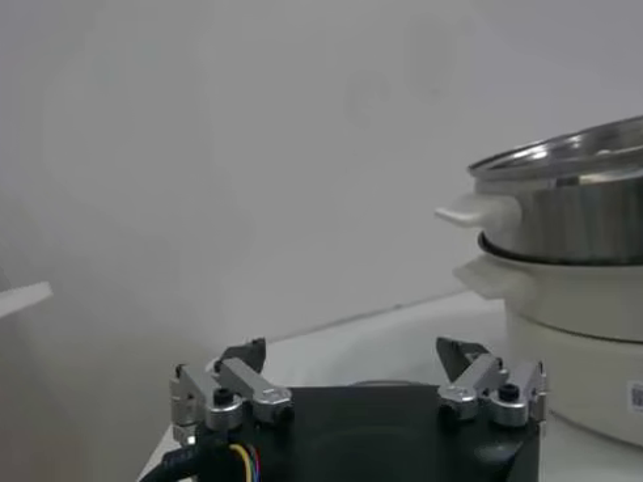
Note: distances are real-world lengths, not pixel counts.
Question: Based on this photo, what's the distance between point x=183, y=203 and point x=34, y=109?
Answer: 25.8 cm.

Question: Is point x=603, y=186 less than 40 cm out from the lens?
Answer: Yes.

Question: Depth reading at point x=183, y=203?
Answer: 67.9 cm.

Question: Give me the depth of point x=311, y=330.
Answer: 72.1 cm.

